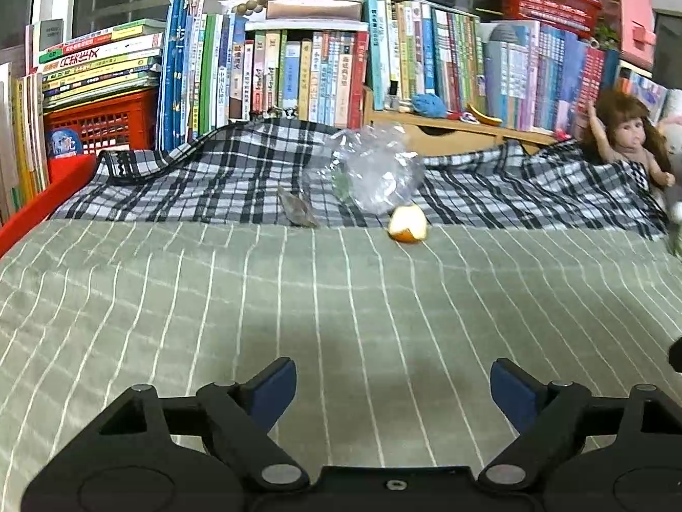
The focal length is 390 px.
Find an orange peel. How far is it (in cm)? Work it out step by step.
Location: (408, 224)
Opposite edges: (388, 224), (428, 224)
Size in pixels = 428 - 388 = 40 px
Physical size ≈ 4.5 cm
Distance = focal length · physical size / size in pixels = 390 · 4.5 / 40 = 43.9 cm
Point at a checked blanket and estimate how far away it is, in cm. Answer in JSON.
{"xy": [499, 189], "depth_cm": 59.4}
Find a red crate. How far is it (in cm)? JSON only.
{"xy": [96, 122], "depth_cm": 44.9}
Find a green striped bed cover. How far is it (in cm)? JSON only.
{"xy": [346, 305], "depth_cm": 31.1}
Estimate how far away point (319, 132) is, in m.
0.581
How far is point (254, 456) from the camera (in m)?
0.060
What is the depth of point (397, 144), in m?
0.422
